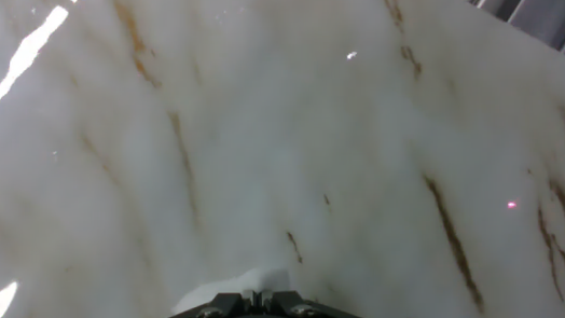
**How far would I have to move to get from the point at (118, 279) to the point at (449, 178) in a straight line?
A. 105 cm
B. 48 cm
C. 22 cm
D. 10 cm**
C.

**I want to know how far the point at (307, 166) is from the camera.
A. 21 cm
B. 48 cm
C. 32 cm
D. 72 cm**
C.

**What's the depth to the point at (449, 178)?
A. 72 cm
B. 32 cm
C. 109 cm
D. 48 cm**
B.

